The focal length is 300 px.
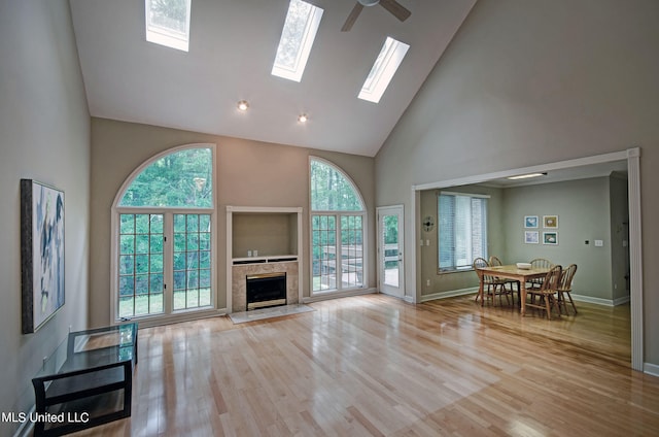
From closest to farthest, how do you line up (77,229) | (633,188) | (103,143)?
(633,188)
(77,229)
(103,143)

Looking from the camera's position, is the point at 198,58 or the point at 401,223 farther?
the point at 401,223

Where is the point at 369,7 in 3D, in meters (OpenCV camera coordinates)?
(0.56, -3.00, 4.34)

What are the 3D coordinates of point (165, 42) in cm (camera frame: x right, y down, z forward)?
(-223, -238, 413)

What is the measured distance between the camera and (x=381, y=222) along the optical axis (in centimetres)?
720

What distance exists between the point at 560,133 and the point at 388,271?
4.19 m

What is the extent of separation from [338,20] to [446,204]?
4.46 metres

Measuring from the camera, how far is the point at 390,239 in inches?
273

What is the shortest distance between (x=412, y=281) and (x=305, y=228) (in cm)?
250

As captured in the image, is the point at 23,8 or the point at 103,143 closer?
the point at 23,8

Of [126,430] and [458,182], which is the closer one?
[126,430]

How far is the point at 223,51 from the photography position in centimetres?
435

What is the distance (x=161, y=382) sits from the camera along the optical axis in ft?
10.4

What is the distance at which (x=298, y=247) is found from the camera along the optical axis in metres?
6.34

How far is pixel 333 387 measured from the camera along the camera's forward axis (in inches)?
120

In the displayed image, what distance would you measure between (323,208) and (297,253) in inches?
45.3

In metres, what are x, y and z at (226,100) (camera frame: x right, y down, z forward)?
(-1.71, -1.95, 5.04)

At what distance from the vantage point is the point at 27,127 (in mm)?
2465

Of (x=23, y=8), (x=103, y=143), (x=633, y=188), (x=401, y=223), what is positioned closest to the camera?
(x=23, y=8)

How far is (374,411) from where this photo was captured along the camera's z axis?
263 centimetres

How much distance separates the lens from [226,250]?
5.61m

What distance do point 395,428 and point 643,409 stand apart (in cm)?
216

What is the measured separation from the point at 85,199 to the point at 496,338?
6.22 metres
